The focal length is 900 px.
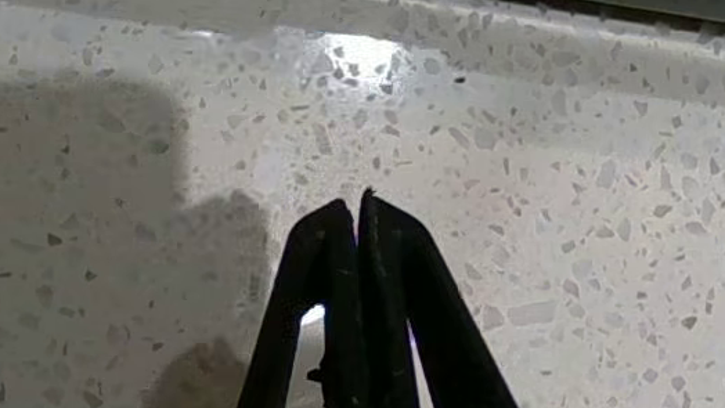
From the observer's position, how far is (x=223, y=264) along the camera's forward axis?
0.673 feet

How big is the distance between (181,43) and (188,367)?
7.4 cm

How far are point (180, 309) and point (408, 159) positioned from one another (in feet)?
0.21

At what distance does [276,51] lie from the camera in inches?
8.37

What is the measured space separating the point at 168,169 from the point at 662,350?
0.13m

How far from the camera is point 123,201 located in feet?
0.66

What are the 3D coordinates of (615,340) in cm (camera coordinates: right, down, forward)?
(6.0, 3.3, 22.2)

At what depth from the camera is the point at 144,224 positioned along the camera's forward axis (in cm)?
20.3

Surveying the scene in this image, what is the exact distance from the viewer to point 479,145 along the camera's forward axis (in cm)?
22.0

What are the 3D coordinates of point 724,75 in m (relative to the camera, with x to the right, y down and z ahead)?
(0.089, -0.031, 0.235)

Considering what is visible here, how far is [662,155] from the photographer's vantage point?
0.753 feet

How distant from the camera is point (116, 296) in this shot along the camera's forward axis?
7.87 inches

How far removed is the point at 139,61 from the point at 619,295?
0.416 ft

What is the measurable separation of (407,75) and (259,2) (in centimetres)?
3.9

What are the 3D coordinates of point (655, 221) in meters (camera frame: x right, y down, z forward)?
(0.070, 0.005, 0.227)

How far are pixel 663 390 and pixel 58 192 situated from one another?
0.495 ft

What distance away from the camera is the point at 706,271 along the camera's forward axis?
0.751 ft

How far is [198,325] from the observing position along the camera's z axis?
20.3cm
